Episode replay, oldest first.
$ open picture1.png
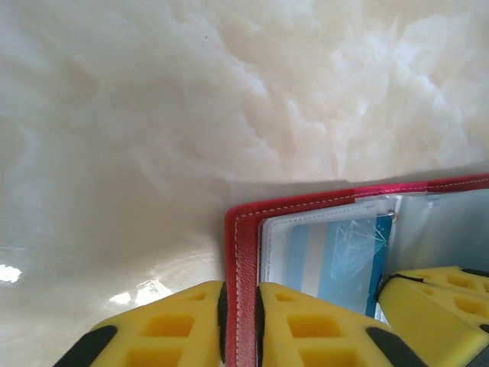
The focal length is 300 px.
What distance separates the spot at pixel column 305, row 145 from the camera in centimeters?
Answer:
11.7cm from the camera.
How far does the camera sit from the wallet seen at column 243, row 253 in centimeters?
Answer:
Depth: 11.3cm.
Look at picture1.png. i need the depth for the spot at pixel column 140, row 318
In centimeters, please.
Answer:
I'd say 6.8cm.
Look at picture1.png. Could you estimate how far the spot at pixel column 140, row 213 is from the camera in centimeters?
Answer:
Approximately 10.0cm.
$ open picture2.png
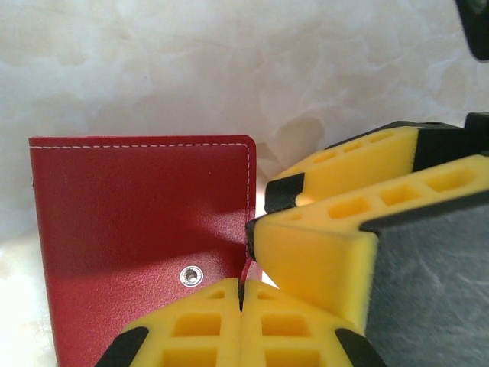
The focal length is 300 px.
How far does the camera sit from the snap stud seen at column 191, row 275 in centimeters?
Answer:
11.5cm from the camera.
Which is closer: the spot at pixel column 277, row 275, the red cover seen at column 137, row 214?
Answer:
I'd say the spot at pixel column 277, row 275.
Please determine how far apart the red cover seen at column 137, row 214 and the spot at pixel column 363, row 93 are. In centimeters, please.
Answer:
Close to 12.2cm.
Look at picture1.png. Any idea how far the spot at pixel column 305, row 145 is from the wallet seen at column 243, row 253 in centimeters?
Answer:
Around 4.8cm, point to point.
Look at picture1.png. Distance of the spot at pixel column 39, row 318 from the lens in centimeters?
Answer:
9.6cm.
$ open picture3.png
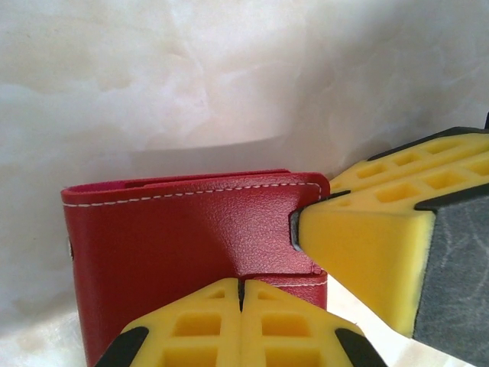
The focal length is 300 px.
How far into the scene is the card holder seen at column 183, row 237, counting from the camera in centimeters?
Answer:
Approximately 8.5cm.
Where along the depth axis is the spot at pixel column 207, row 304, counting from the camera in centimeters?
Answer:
It's roughly 7.4cm from the lens.
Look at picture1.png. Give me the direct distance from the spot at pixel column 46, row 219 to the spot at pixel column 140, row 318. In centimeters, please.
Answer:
Somewhere around 4.7cm.
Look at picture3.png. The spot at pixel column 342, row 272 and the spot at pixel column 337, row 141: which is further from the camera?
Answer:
The spot at pixel column 337, row 141 lies farther out.
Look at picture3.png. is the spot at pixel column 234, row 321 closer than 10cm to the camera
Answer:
yes
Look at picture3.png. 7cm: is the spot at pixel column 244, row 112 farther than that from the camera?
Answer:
yes
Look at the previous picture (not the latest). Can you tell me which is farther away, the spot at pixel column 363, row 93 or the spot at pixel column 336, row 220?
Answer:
It's the spot at pixel column 363, row 93.
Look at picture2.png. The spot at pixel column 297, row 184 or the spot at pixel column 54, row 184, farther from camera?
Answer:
The spot at pixel column 297, row 184.
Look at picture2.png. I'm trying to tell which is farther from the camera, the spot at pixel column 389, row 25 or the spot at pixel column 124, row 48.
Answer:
the spot at pixel column 389, row 25
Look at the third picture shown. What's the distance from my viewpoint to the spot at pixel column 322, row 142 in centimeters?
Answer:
Its depth is about 11.4cm.
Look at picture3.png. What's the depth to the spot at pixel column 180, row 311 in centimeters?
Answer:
Around 7.1cm.
